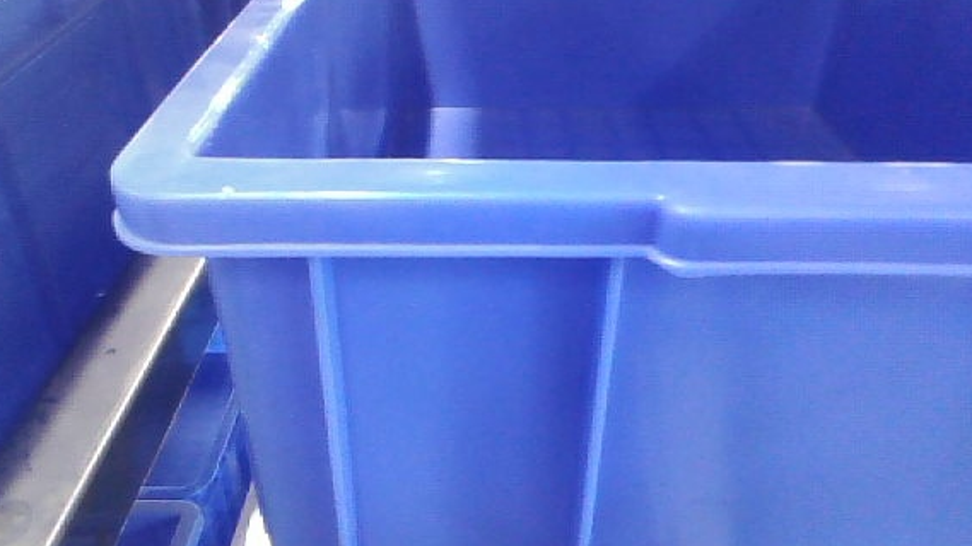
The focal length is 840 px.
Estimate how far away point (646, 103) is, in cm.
63.8
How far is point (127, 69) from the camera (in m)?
0.456
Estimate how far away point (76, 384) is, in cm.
34.4
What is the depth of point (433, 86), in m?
0.639
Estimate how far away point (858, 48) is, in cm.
56.5
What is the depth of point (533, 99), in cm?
63.8
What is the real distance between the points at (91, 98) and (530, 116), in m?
0.325
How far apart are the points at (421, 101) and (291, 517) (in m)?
0.452
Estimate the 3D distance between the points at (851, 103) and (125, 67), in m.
0.460
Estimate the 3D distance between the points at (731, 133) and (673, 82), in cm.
6.1
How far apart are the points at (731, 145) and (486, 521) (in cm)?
41.9
